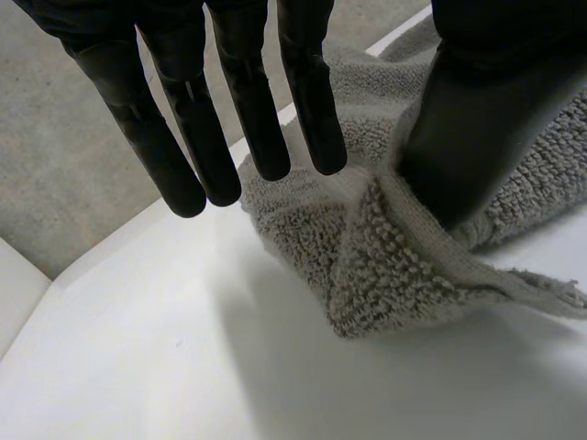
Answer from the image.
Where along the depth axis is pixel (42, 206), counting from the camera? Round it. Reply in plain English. The camera sees pixel (42, 206) at a depth of 54 centimeters.
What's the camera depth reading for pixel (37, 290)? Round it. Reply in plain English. From the viewpoint of this photo, pixel (37, 290) is 50 centimeters away.
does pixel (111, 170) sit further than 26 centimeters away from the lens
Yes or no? yes
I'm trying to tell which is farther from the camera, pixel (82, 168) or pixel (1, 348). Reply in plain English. Given pixel (82, 168) and pixel (1, 348), the farther one from the lens is pixel (82, 168).
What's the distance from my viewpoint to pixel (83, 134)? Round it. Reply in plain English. The camera is separated from pixel (83, 134) by 53 centimeters.
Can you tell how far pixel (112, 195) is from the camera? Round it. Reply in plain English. The distance between the lens and pixel (112, 195) is 57 centimeters.
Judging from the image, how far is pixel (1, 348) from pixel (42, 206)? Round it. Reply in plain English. The distance of pixel (1, 348) from pixel (42, 206) is about 23 centimeters.
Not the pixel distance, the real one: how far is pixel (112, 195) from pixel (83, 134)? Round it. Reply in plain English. Measured in 3D, the distance from pixel (112, 195) to pixel (83, 134) is 10 centimeters.
